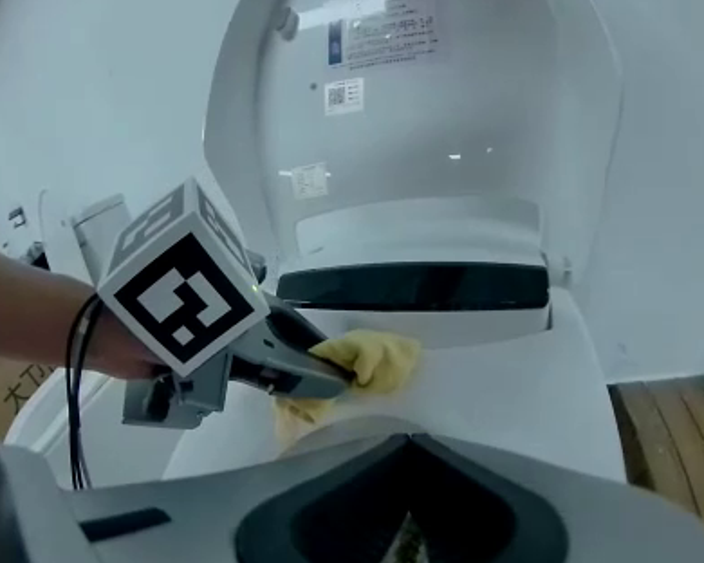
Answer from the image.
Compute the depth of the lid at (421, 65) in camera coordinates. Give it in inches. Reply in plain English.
The distance between the lens and the lid at (421, 65) is 9.9 inches.
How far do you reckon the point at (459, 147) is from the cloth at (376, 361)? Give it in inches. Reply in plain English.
The distance from the point at (459, 147) to the cloth at (376, 361) is 9.3 inches.
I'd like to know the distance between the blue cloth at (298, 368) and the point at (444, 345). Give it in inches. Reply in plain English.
No blue cloth in view, so I can't say.
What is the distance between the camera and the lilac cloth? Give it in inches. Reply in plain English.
The camera can't see the lilac cloth from here.
